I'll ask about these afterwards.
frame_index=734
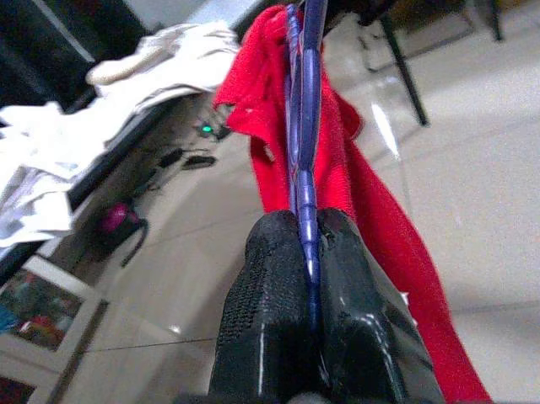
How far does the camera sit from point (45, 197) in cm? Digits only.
47.9

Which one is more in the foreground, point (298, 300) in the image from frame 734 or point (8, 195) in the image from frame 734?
point (298, 300) in the image from frame 734

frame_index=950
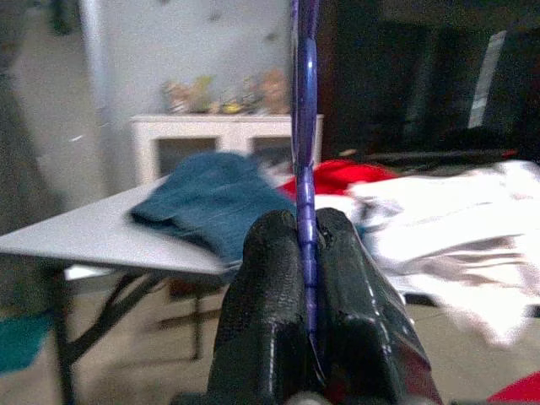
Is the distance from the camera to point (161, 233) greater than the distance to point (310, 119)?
yes

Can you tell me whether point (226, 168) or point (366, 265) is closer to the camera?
point (366, 265)

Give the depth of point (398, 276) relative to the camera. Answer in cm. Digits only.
41.6

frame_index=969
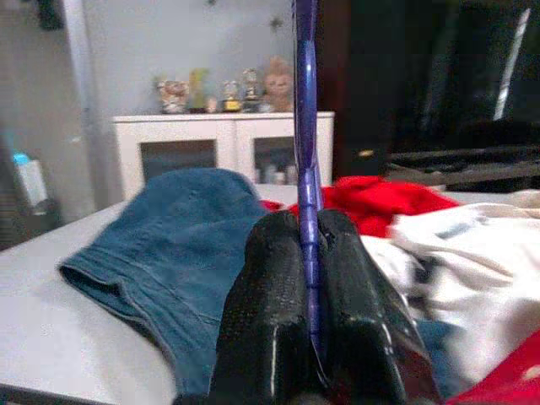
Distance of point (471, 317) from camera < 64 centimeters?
yes

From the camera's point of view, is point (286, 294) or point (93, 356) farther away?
point (93, 356)

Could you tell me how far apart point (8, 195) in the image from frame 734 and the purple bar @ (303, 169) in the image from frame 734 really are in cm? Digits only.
55.1

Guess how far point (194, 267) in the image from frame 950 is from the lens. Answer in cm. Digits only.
43.3

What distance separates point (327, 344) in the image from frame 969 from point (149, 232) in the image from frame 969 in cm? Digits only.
37.9

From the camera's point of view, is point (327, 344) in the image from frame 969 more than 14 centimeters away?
no

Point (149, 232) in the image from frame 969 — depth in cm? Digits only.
40.8

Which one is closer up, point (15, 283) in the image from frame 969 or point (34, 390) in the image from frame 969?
point (34, 390) in the image from frame 969

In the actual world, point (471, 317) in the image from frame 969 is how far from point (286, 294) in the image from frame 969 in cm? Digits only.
25.9

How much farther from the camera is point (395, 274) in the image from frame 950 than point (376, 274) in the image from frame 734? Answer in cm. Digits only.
35.1

